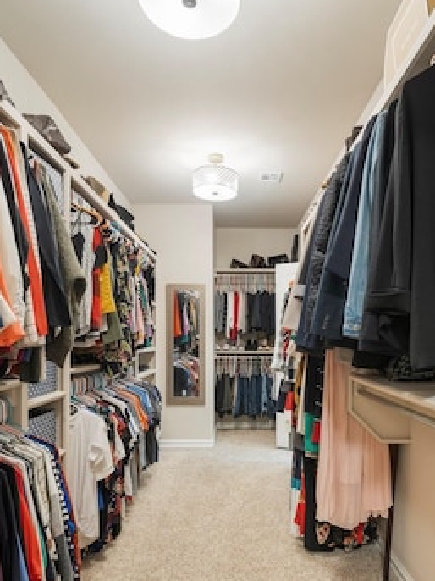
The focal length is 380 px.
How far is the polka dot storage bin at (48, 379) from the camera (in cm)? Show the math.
Edge pixels: (55, 364), (30, 399)
Real span ≈ 19.5 cm
Span in the image = √((55 - 30)² + (399 - 364)²) = 43 px
Depth = focal length × real span / span in the image = 380 × 19.5 / 43 = 172.3 cm
